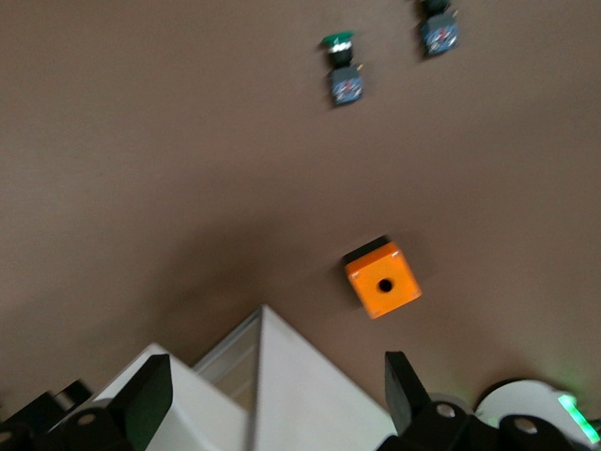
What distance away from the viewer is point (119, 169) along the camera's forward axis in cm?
49.0

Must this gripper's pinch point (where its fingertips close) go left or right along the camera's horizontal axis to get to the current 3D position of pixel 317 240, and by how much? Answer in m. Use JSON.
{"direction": "right", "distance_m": 0.033}

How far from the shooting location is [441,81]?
1.531 feet

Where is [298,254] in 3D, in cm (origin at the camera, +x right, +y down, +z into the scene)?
(-0.7, 4.0, 53.7)

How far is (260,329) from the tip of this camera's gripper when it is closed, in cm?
34.5

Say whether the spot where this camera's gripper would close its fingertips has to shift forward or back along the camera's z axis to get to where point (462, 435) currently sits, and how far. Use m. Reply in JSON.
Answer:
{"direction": "back", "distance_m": 0.069}

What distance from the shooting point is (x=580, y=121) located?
488 millimetres

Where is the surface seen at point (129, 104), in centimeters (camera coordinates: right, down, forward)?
(-22.3, -15.7, 46.4)

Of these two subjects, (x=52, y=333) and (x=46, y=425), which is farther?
(x=52, y=333)

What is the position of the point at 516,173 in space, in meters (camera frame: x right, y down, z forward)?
(0.302, -0.076, 0.508)

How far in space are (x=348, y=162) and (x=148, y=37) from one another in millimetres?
295

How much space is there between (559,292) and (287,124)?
1.634ft

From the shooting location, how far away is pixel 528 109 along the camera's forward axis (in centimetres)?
48.1

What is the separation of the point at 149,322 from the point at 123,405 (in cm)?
49.5

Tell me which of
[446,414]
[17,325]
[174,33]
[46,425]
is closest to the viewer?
[446,414]

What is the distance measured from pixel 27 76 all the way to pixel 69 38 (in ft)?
0.240

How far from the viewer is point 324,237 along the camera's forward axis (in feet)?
1.738

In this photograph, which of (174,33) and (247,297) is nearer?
(174,33)

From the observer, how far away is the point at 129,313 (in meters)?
0.559

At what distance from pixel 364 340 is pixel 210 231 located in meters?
0.300

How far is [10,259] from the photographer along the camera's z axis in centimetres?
52.6

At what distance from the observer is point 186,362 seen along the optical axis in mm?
589

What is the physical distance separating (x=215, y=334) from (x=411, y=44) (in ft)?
1.641

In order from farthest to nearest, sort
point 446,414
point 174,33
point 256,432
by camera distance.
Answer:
point 174,33 → point 256,432 → point 446,414

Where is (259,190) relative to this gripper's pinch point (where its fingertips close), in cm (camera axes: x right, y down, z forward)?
(-4.9, -11.1, 34.1)

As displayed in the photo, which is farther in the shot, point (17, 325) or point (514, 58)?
point (17, 325)

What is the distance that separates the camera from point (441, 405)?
0.351 feet
